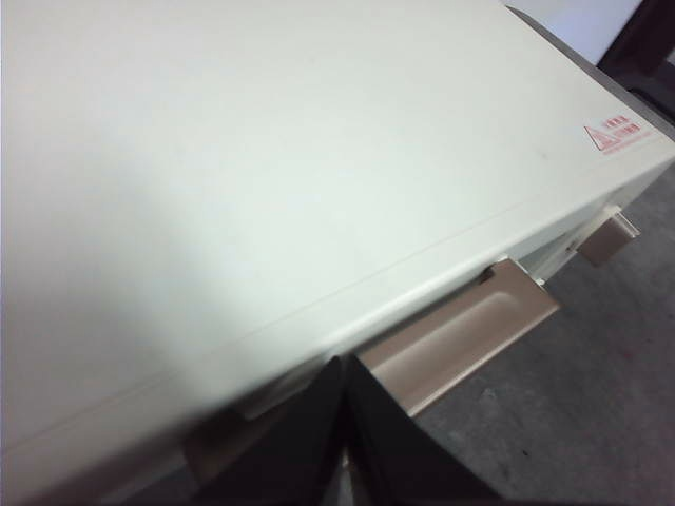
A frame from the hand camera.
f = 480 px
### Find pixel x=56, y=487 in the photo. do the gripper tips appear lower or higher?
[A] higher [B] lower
A

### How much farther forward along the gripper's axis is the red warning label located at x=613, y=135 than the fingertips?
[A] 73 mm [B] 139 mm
B

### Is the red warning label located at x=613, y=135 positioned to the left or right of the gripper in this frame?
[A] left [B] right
B

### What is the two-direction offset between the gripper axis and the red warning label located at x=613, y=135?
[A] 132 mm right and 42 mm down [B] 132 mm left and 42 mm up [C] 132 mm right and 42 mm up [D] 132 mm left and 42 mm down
C

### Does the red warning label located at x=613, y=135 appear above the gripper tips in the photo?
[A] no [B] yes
B

